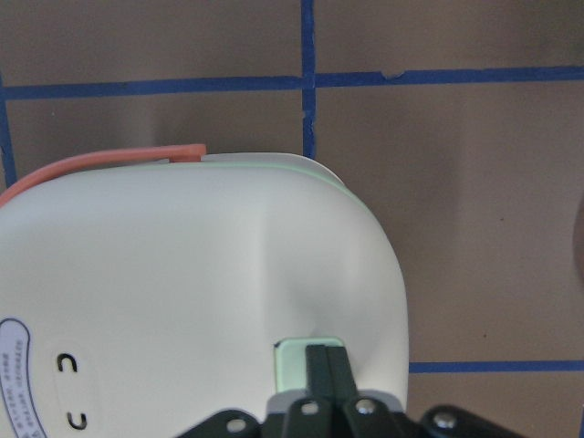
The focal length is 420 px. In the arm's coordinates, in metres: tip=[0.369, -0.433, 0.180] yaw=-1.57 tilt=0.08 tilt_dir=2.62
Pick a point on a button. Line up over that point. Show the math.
Button: at (294, 359)
Going straight down, the gripper lands at: (318, 253)
Offset right in the picture ≈ -0.012 m
Offset up in the picture ≈ 0.005 m (measured in the arm's xy plane; from this camera angle, the point appears below the landing spot)
Picture right, in the arm's axes = (cos(yaw), sin(yaw)) = (cos(-1.57), sin(-1.57)) = (0.001, -1.000)
Picture up, in the arm's axes = (-sin(yaw), cos(yaw)) = (1.000, 0.001)
Move = offset right · picture right + offset up · picture up = -0.012 · (0.001, -1.000) + 0.005 · (1.000, 0.001) = (0.005, 0.012) m
Goal = tip + move = (0.369, -0.433) + (0.005, 0.012) = (0.374, -0.421) m
Distance to move = √(0.005² + 0.012²) = 0.013 m
Already lined up (within 0.02 m)? 0.013 < 0.02, so yes
